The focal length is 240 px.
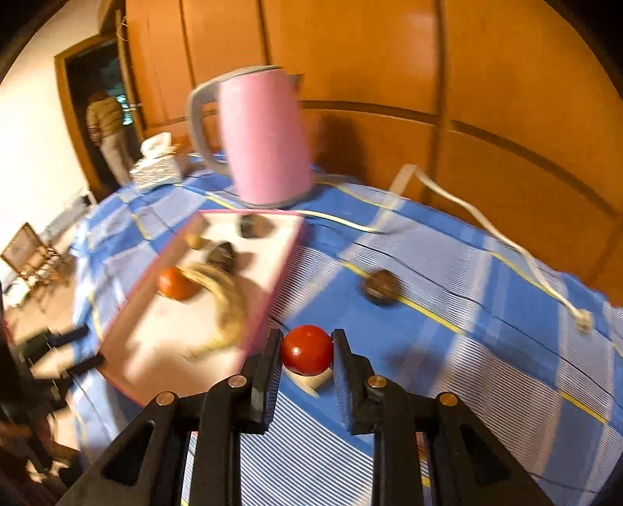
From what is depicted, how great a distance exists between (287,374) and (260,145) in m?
0.309

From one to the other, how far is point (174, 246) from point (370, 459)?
0.363m

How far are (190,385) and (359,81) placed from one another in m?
0.507

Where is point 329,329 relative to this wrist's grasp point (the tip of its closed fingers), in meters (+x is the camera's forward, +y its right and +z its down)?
(0.107, 0.022, 0.021)

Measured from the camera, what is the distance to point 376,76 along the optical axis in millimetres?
291

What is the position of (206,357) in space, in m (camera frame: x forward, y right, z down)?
(0.216, -0.102, 0.086)

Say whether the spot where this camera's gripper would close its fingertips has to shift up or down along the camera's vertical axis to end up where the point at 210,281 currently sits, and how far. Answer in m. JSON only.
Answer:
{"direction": "up", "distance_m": 0.027}

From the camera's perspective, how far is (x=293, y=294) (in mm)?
263

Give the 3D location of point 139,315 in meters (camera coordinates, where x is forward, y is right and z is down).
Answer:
(0.257, -0.222, 0.057)

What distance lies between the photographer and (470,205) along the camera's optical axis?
293 millimetres

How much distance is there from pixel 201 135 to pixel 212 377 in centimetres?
37.1

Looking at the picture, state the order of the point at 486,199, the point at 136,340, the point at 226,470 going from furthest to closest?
1. the point at 486,199
2. the point at 136,340
3. the point at 226,470

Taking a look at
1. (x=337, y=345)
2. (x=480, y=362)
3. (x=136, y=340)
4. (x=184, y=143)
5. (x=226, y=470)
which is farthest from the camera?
(x=184, y=143)

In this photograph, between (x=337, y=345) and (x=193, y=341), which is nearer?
(x=337, y=345)

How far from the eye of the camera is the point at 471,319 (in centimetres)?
22.2

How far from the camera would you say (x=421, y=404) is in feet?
0.218

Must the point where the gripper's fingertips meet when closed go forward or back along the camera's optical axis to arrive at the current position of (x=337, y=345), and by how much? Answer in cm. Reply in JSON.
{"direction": "back", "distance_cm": 2.6}

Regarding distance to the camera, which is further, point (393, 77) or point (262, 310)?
point (393, 77)

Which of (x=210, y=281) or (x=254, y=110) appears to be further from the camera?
(x=254, y=110)

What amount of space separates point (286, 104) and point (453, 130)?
26.5cm

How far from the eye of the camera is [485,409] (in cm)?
15.3

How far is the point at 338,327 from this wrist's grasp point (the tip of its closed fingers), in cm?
11.4

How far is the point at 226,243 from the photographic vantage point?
290 mm

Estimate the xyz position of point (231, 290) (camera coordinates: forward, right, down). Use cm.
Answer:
(23.5, -7.7, 1.9)

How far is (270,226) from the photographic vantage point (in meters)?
0.352

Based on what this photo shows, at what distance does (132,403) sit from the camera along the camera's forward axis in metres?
0.177

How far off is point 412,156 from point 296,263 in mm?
286
